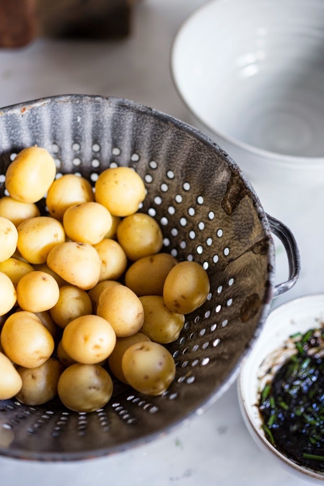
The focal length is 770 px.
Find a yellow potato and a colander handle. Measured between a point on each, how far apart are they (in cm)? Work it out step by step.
Yellow potato: at (84, 387), depth ≈ 53.7 cm
Colander handle: at (289, 252), depth ≈ 55.5 cm
Gap across the image ≈ 17.4 cm
Depth gap = 55.5 − 53.7 = 1.8 cm
Straight-line distance = √(gap across the image² + depth gap²) = √(17.4² + 1.8²) = 17.5 cm
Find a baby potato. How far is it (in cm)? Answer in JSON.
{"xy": [30, 174], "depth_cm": 58.5}
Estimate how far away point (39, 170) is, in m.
0.590
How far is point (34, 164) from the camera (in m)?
0.586
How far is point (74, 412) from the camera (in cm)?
55.8
